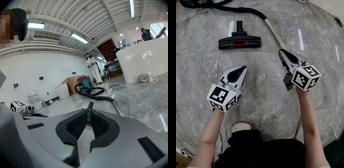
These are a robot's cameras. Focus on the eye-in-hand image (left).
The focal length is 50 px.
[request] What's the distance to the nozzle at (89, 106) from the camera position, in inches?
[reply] That's 15 inches.
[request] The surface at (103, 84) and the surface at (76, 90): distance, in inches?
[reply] About 35 inches.
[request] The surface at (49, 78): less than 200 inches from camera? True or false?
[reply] True
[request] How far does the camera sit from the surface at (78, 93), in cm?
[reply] 94 centimeters.
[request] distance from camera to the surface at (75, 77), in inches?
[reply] Somewhere near 76 inches.
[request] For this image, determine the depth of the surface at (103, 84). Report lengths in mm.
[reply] Its depth is about 1469 millimeters.
